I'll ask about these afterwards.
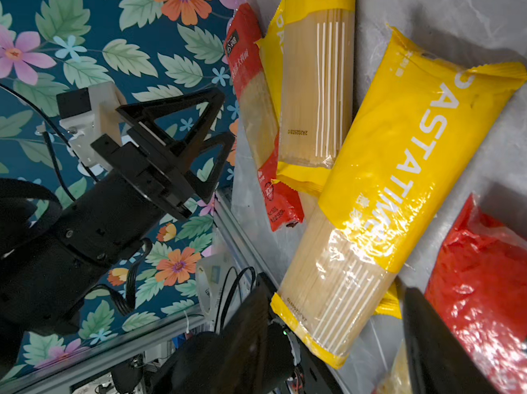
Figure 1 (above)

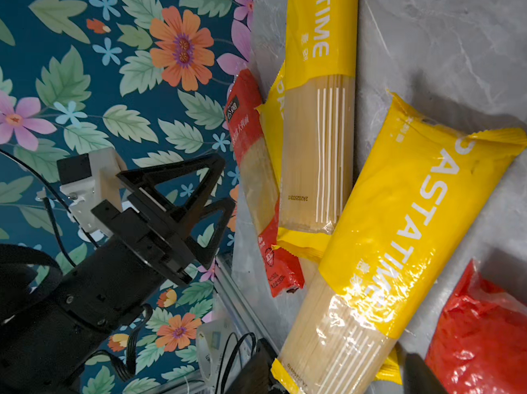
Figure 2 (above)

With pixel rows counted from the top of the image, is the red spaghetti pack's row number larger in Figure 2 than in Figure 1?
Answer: yes
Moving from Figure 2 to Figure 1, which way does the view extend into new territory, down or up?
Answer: down
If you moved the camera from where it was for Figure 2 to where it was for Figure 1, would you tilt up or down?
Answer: down
